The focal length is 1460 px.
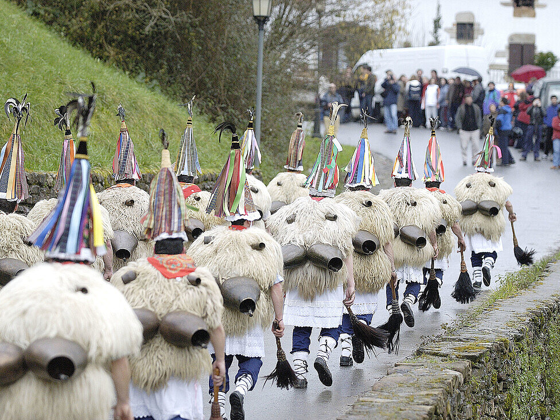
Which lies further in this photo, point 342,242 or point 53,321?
point 342,242

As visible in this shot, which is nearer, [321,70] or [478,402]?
[478,402]

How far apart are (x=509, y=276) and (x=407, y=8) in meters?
25.3

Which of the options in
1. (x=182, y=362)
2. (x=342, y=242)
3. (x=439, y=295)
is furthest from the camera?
(x=439, y=295)

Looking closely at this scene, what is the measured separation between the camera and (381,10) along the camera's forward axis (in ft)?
142

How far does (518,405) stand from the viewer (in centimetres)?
1314

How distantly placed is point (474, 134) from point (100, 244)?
112 ft

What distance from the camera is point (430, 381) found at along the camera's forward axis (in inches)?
381

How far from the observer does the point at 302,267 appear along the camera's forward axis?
42.2 feet

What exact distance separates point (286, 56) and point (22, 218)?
2691cm

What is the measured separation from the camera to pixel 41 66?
26180mm

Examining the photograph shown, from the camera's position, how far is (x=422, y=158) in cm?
4373

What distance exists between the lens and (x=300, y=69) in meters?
40.4

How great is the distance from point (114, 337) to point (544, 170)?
1448 inches

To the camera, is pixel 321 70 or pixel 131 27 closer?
pixel 131 27

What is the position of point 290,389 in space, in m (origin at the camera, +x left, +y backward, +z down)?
(-0.09, -12.95, 1.59)

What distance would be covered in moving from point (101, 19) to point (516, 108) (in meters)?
17.6

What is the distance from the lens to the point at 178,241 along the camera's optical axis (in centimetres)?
904

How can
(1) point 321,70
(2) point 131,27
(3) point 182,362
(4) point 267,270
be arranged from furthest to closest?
1. (1) point 321,70
2. (2) point 131,27
3. (4) point 267,270
4. (3) point 182,362

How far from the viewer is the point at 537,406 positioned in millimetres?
14361

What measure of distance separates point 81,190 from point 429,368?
12.1ft

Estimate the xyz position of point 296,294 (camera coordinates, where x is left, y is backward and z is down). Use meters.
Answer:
(-0.15, -13.15, 0.76)

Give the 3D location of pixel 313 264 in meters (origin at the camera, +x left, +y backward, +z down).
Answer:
(-0.29, -12.80, 0.48)
